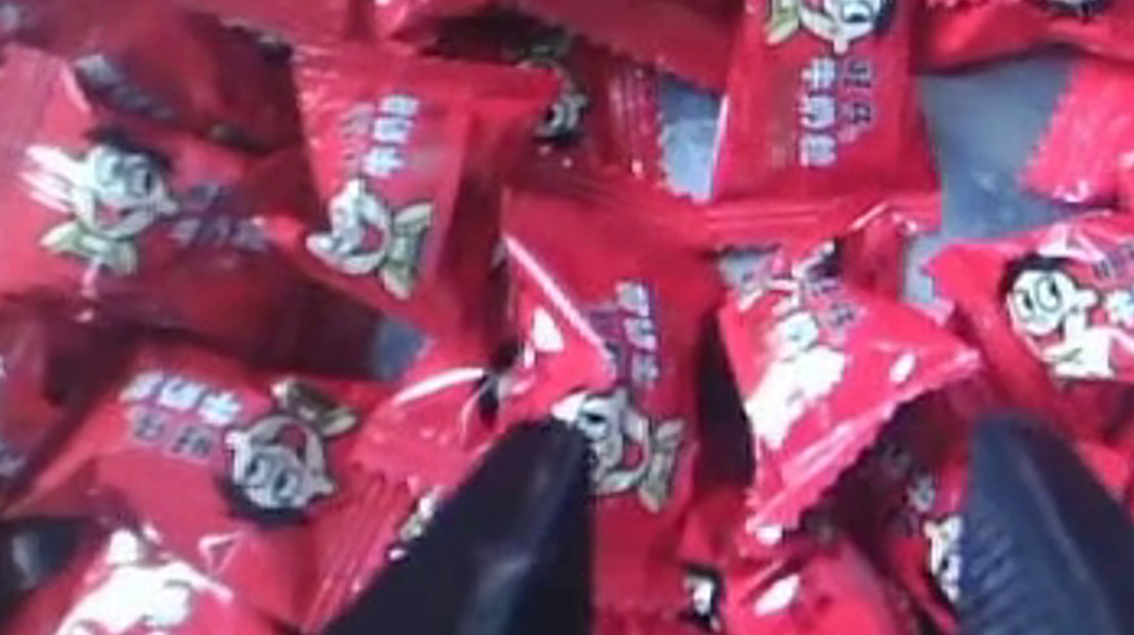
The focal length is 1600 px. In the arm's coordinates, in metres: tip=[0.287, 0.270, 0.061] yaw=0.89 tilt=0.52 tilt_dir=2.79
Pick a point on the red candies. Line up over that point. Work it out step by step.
Red candies: at (826, 43)
Spot straight below the gripper: (846, 476)
Gap right in the picture ≈ -0.005 m
Gap up in the picture ≈ 0.047 m
Picture right, in the arm's axes = (cos(yaw), sin(yaw)) = (cos(0.89), sin(0.89)) = (0.629, 0.777)
Picture up, in the arm's axes = (-sin(yaw), cos(yaw)) = (-0.777, 0.629)
Move = gap right × picture right + gap up × picture up = -0.005 × (0.629, 0.777) + 0.047 × (-0.777, 0.629) = (-0.040, 0.026) m
Target = tip + move = (0.287, 0.270) + (-0.040, 0.026) = (0.247, 0.296) m
Distance to move = √((-0.040)² + 0.026²) = 0.048 m
Lined up before moving (within 0.02 m)? 0.048 ≥ 0.02, so no
